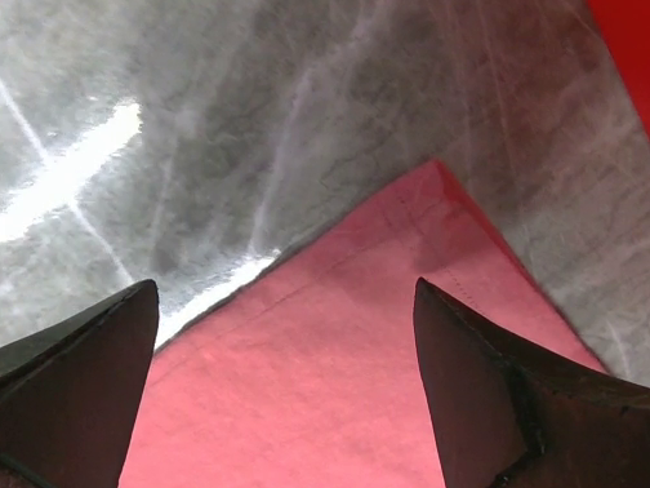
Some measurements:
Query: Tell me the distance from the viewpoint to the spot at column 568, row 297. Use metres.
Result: 0.173 m
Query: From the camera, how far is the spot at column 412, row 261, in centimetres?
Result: 16.2 cm
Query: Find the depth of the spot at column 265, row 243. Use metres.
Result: 0.156 m
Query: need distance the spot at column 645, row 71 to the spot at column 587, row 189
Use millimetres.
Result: 44 mm
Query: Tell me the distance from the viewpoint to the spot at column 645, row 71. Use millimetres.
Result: 119 mm
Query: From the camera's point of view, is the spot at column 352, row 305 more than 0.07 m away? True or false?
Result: true
